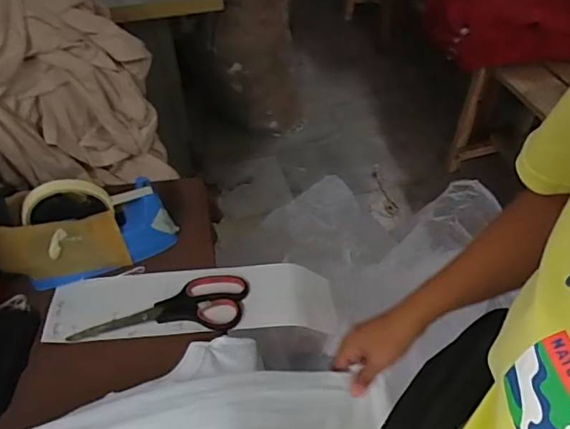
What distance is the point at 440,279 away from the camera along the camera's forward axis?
1.667 ft

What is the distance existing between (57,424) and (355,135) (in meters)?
1.841

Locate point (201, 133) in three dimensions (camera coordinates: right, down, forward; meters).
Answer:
(-0.298, -0.284, 1.898)

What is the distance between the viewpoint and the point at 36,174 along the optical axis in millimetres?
675

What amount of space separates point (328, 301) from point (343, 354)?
69 millimetres

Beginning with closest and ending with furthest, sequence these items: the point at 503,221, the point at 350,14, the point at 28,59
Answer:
the point at 503,221 < the point at 28,59 < the point at 350,14

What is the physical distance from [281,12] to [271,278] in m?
1.279

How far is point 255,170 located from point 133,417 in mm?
1555

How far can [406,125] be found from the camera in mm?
2153

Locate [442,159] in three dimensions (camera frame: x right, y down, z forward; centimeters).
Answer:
(64.1, -21.7, 207.6)

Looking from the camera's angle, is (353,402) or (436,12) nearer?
(353,402)

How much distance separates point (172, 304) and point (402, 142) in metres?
1.714

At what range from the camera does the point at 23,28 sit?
660 mm

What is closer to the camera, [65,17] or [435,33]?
[65,17]

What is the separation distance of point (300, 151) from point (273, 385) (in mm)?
1598

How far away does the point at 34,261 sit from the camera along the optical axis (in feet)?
1.811

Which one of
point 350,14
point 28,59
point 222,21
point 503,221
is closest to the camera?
point 503,221

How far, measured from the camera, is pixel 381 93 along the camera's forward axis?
223.7cm

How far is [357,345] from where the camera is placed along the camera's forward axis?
0.544 meters

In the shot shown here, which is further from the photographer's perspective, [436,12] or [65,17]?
[436,12]

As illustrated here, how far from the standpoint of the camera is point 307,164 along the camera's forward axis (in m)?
1.983

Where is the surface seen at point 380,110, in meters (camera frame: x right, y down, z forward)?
(0.405, -0.430, 2.185)

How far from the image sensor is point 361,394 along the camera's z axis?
554mm
